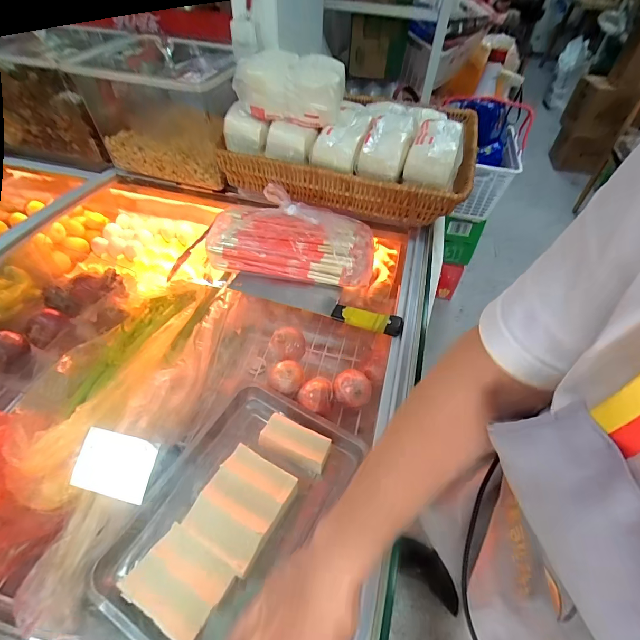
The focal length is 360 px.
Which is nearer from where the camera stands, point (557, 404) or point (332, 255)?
point (557, 404)

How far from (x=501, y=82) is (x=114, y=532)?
1459 mm

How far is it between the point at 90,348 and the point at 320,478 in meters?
0.485

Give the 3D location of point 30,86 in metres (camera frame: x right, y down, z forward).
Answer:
(-0.570, -0.459, 0.701)

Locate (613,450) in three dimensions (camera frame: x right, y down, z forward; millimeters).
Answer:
(142, 63, 172)

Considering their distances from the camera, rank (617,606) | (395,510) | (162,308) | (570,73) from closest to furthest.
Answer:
(617,606)
(395,510)
(162,308)
(570,73)

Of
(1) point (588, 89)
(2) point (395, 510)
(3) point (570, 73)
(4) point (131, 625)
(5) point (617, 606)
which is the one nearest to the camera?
(5) point (617, 606)

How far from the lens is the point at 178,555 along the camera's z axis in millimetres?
502

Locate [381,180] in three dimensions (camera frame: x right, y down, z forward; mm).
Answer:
(93, -210, 538)

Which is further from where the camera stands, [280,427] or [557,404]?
[280,427]

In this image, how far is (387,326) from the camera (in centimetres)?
48.9

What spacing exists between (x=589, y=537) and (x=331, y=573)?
0.182 m

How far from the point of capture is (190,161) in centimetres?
68.8

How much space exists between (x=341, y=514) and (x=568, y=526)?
0.155m

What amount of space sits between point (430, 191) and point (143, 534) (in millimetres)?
690

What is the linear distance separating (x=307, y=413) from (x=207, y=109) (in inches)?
22.74

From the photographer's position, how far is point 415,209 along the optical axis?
1.867 feet

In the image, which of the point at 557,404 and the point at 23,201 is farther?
the point at 23,201

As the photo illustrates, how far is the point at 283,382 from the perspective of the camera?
0.692 metres

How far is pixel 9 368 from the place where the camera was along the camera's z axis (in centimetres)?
68.9

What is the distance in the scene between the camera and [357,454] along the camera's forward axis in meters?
0.625

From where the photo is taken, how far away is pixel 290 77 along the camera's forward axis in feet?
1.692

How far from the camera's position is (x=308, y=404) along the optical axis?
2.196ft
